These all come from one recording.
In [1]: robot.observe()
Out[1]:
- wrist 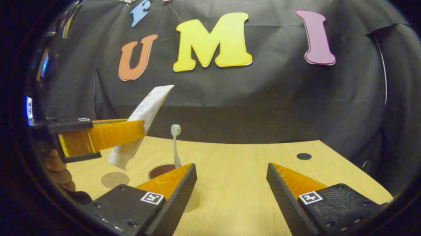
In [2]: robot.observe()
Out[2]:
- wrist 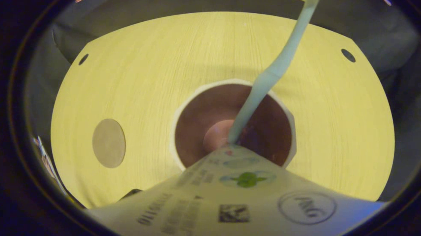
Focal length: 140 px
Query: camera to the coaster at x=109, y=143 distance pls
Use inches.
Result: approximately 7.5 inches
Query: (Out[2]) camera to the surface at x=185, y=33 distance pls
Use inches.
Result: approximately 9.9 inches
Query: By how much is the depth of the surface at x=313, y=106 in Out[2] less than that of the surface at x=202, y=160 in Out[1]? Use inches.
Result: 9.4 inches
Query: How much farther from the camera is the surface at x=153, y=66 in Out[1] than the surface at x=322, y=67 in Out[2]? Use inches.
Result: 15.5 inches
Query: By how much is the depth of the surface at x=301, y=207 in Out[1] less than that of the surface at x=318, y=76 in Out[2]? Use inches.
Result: 5.6 inches
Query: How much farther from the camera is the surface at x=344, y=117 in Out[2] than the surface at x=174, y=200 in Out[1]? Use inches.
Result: 3.5 inches
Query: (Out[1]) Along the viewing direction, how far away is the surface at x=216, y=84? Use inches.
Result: approximately 20.2 inches
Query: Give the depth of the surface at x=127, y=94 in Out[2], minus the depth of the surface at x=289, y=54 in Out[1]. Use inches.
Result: -7.8 inches
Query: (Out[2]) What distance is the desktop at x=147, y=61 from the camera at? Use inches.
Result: approximately 9.2 inches
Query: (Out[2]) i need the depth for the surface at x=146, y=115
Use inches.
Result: approximately 7.8 inches
